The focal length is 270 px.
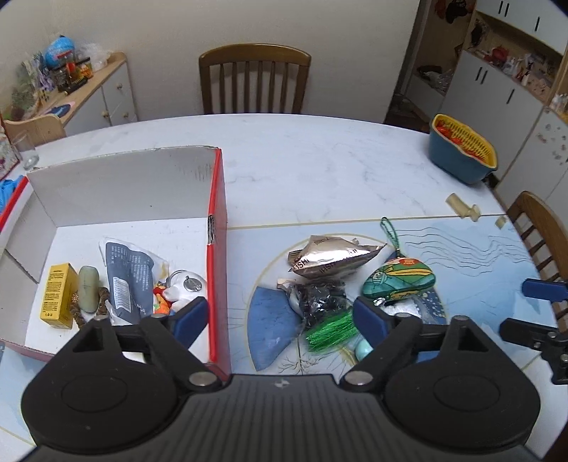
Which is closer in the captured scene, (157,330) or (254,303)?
(157,330)

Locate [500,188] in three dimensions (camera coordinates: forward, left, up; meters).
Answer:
(1.577, -1.768, 0.388)

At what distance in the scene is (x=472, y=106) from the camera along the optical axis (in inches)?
64.73

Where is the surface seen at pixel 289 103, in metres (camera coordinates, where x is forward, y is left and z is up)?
(1.101, -0.037, 0.602)

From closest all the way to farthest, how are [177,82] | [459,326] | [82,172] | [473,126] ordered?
[459,326], [82,172], [177,82], [473,126]

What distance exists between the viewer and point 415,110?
2.43 meters

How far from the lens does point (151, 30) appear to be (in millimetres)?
728

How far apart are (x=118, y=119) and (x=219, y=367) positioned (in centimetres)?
102.4

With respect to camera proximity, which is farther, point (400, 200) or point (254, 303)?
point (400, 200)

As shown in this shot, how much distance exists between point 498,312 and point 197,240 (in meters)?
0.45

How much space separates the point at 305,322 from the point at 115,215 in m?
0.28

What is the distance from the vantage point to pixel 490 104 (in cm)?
145.4

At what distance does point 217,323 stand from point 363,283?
177 mm

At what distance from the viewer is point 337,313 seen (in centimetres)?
24.2

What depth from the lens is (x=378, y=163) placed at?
0.46 meters

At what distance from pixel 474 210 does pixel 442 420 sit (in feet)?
1.60

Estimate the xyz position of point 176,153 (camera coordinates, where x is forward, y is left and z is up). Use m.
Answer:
(0.257, 0.111, 0.089)

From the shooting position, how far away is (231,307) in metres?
0.27

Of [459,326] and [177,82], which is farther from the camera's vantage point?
[177,82]

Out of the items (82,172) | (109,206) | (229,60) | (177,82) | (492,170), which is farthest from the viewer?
(177,82)

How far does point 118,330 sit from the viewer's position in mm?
86

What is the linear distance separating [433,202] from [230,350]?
40.1 centimetres

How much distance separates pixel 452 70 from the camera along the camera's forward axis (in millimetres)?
1845
